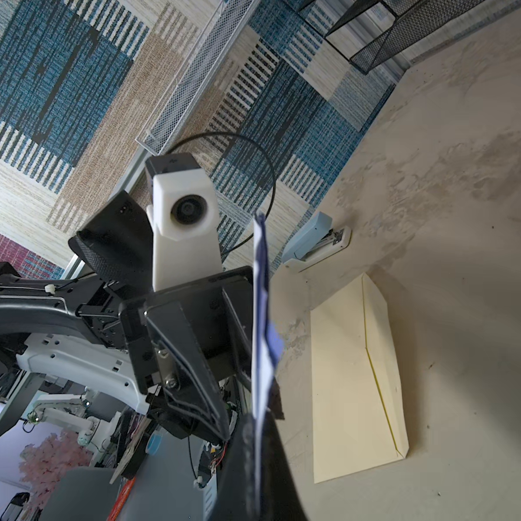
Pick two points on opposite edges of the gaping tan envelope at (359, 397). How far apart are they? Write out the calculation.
Physical span ~ 22.2 cm
Endpoints: (357, 277), (361, 470)
Span in the image = sqrt((361 - 357)**2 + (470 - 277)**2) = 193 px
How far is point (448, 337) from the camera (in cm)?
27.0
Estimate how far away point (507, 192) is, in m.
0.293
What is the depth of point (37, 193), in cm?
66.6
